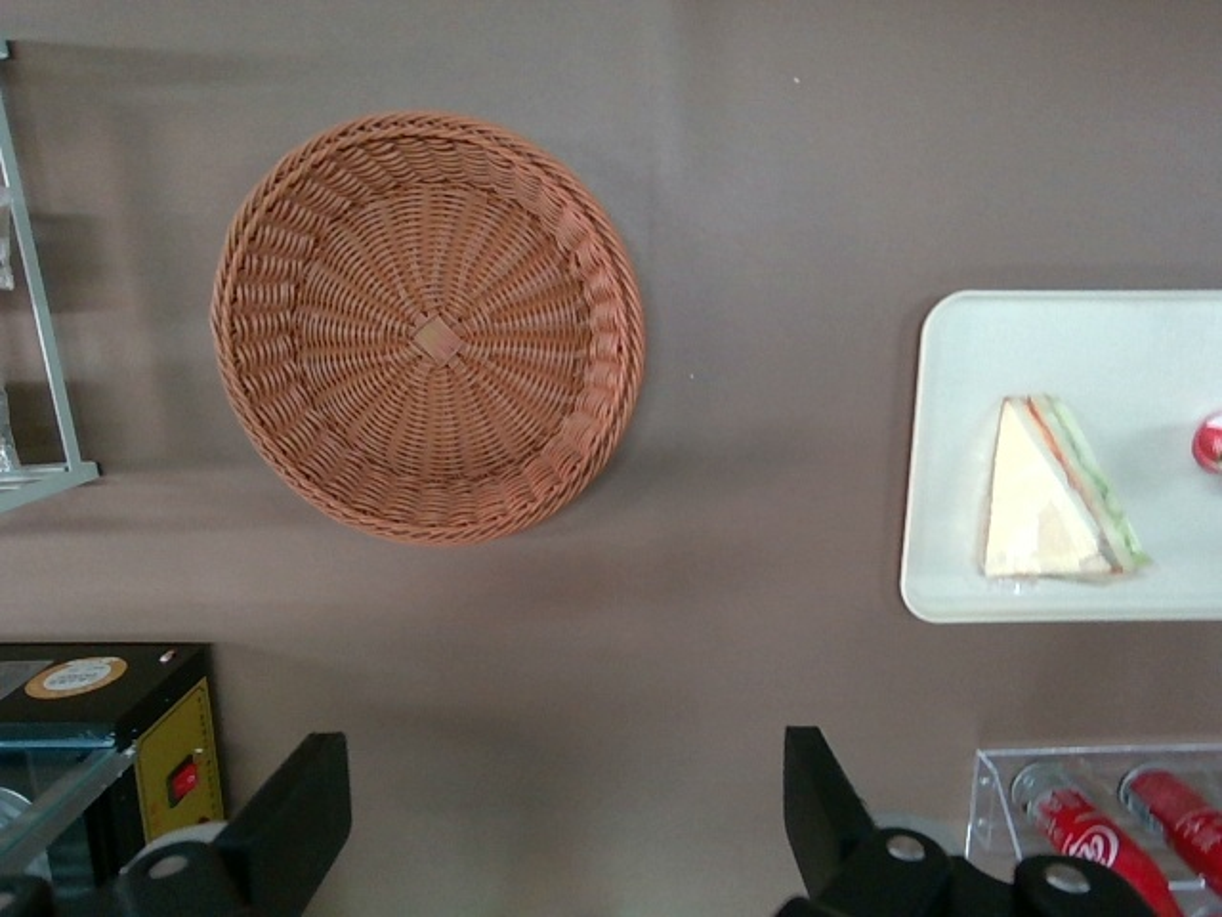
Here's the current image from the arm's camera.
Operator: would the round brown wicker basket be more than 61 centimetres across
Reply YES or NO.
Robot: NO.
Operator: Can you tell how far the round brown wicker basket is from the camera, in centimeters? Roughly is fine. Just the number.
Robot: 55
